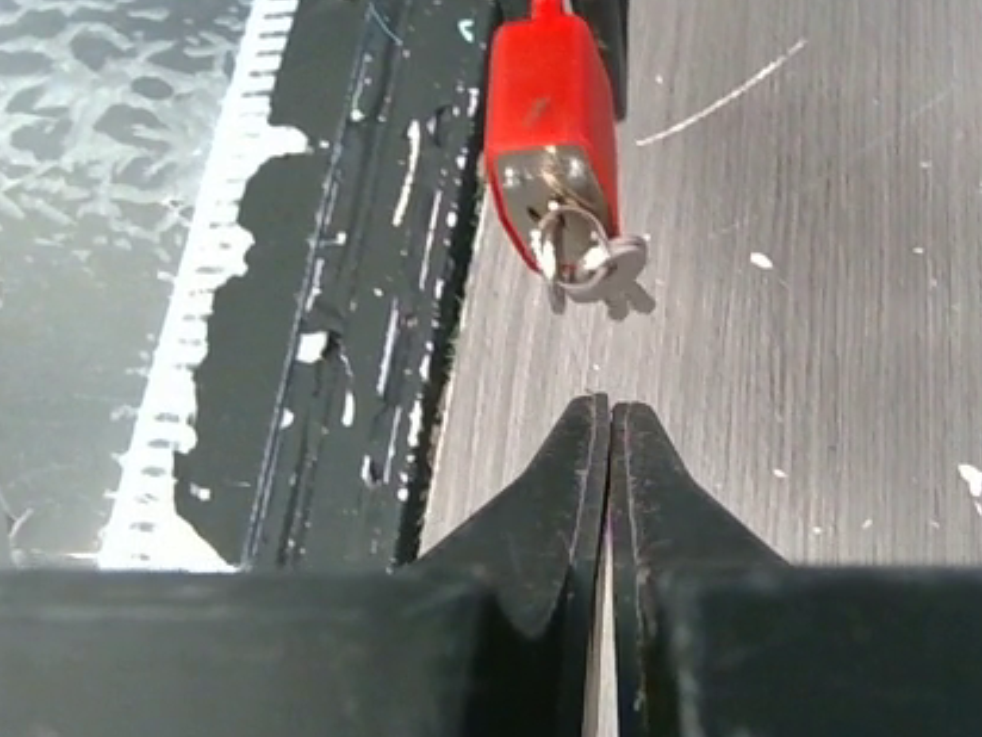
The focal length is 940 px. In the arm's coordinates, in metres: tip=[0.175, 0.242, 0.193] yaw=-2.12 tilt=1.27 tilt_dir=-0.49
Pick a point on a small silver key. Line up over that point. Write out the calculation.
Small silver key: pixel (599, 261)
Where the gripper would land: (717, 563)
Gap right in the picture: about 0.000 m
Gap up in the picture: about 0.026 m
Picture right, in the arm's axes = (cos(yaw), sin(yaw)) = (cos(-2.12), sin(-2.12)) = (-0.522, -0.853)
Picture up, in the arm's axes = (-sin(yaw), cos(yaw)) = (0.853, -0.522)
Move = gap right * picture right + gap up * picture up = 0.000 * (-0.522, -0.853) + 0.026 * (0.853, -0.522) = (0.022, -0.014) m
Goal = tip + move = (0.175, 0.242) + (0.022, -0.014) = (0.197, 0.228) m
Distance to move = sqrt(0.022^2 + (-0.014)^2) = 0.026 m
Already lined up (within 0.02 m)? 0.026 >= 0.02, so no
